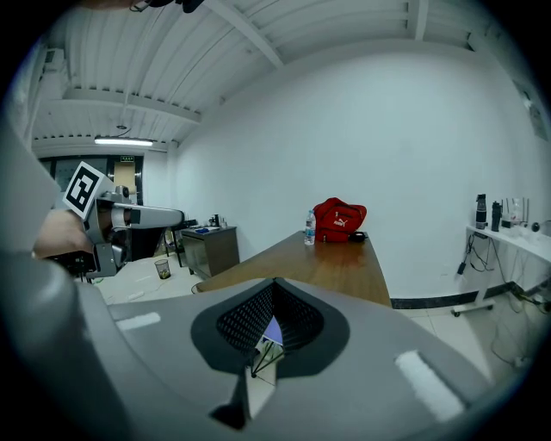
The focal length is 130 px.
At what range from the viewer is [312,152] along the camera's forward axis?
41.58 inches

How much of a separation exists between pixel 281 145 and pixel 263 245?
1090mm

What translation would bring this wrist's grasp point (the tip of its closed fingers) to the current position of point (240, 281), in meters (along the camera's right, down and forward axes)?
(-0.122, 0.182, 0.336)

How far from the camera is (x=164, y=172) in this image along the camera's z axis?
2.729 metres

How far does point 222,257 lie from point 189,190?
167.9 centimetres

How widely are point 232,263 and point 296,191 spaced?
125.8 cm

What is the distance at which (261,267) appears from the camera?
1.800ft

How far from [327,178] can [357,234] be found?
1.698 feet

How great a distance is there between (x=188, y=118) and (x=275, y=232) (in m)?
2.598

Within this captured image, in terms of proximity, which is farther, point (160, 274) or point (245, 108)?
point (160, 274)

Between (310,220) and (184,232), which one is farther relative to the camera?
(184,232)

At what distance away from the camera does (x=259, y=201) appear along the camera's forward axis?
1.429 meters

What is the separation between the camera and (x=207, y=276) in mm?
1451

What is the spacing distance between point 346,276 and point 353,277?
26mm

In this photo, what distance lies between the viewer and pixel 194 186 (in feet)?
7.231

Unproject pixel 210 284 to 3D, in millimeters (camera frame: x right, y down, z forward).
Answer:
(-238, 246, 417)

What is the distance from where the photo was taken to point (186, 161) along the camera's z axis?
2354mm

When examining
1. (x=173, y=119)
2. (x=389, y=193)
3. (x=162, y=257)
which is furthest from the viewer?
(x=162, y=257)

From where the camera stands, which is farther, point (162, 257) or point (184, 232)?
point (162, 257)

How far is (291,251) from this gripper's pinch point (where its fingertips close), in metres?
0.641

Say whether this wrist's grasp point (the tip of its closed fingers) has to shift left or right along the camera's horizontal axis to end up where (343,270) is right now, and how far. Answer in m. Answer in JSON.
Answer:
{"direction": "right", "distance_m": 0.271}

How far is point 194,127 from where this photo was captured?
212.4 cm

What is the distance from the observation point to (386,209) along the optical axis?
2.657ft

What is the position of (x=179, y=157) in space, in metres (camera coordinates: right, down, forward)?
(-2.328, -1.454, 2.569)

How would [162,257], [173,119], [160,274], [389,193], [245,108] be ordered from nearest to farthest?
[389,193] → [245,108] → [160,274] → [173,119] → [162,257]

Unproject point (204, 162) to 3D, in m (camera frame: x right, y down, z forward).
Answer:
(-1.209, -0.932, 1.956)

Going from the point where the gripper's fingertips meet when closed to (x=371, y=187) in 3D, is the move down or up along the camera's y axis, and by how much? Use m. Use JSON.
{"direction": "up", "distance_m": 0.282}
